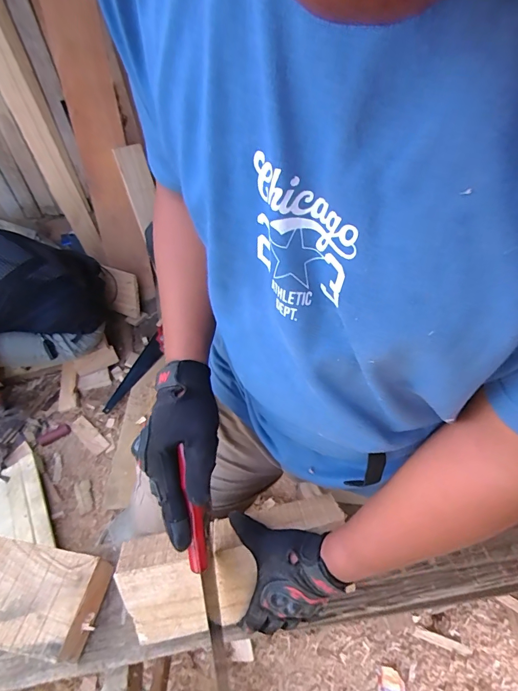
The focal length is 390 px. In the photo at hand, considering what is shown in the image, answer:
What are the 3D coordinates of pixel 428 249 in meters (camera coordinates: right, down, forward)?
(0.084, -0.048, 0.191)

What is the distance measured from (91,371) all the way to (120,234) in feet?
1.879

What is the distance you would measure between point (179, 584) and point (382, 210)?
48.3 cm

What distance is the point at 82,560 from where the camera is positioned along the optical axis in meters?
0.540

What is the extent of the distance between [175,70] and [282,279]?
0.145 meters

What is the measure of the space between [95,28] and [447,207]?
167.0cm

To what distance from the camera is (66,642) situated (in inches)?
19.13

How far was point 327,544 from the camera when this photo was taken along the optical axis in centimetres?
42.4

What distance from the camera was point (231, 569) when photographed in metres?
0.480

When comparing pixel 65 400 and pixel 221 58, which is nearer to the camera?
pixel 221 58

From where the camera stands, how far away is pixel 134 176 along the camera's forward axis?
4.871ft

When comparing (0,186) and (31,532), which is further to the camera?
(0,186)

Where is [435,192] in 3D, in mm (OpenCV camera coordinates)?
(81, -70, 177)

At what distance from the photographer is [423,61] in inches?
6.19

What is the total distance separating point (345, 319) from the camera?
255 millimetres

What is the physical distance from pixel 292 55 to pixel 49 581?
0.652 metres

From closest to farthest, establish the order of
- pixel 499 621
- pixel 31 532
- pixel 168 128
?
pixel 168 128
pixel 499 621
pixel 31 532

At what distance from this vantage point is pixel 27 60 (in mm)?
1481

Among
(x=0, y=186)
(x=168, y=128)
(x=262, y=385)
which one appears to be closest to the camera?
(x=168, y=128)

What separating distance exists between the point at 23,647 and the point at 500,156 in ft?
2.247

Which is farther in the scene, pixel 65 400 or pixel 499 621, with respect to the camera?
pixel 65 400

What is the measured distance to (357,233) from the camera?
0.691 ft

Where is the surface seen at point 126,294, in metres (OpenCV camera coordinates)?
(-0.559, -0.215, 1.632)
